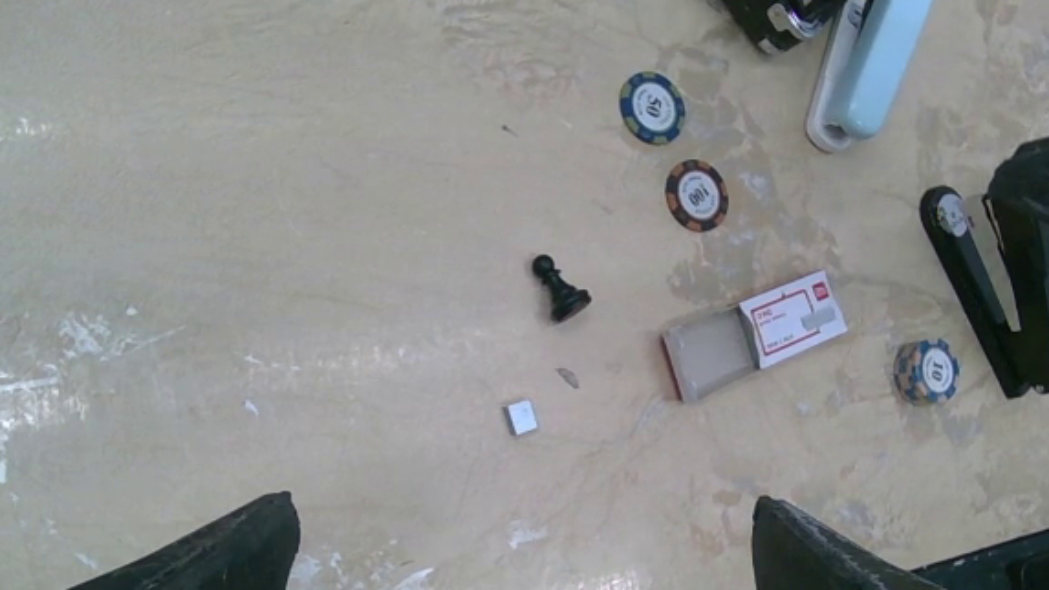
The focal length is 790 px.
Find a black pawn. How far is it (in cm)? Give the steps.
Pixel: (562, 288)
Edge pixels: (544, 254), (574, 313)
Size in pixels = √((574 − 544)² + (313 − 254)²) = 66 px
Actual size ≈ 3.3 cm
Distance = focal length × actual size ÷ size in pixels = 790 × 3.3 ÷ 66 = 39.5 cm
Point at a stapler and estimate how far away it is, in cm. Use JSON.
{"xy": [996, 294], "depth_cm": 51.2}
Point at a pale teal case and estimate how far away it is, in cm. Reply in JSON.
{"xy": [872, 55], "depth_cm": 44.0}
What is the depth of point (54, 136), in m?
0.301
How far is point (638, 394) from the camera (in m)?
0.405
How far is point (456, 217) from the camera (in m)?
0.370
